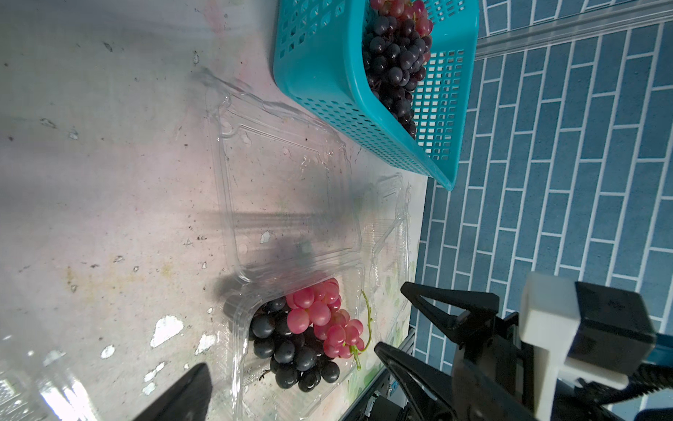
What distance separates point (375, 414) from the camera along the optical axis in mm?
457

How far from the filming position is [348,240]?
358 millimetres

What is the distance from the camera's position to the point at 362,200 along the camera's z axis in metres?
0.380

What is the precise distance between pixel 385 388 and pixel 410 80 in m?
0.581

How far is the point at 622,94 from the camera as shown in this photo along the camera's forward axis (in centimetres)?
52.9

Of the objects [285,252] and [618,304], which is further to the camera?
[285,252]

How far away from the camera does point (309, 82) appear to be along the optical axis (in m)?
0.189

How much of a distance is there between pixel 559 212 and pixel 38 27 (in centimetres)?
79.5

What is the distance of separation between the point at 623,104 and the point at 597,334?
2.188 feet

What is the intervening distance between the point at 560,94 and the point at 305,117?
0.646 m

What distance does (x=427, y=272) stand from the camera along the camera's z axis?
0.729 metres

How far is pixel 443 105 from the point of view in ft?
1.401

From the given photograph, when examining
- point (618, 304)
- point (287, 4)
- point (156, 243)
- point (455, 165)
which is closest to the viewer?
point (618, 304)

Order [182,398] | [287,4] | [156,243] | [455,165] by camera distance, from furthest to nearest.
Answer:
[455,165] > [287,4] > [156,243] > [182,398]

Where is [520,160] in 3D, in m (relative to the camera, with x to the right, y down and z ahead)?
(0.448, -0.111, 0.617)

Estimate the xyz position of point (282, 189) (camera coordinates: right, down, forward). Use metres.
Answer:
(-0.054, -0.018, 0.244)

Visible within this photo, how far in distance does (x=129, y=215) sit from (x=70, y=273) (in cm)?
3.8

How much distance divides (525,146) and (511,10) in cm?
27.3

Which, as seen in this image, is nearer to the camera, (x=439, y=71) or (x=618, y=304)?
(x=618, y=304)

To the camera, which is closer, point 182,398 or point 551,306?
point 182,398

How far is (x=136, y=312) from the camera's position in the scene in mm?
152

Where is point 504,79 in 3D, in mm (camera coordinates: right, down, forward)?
(419, -303, 642)

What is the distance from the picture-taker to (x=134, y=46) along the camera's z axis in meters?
0.143
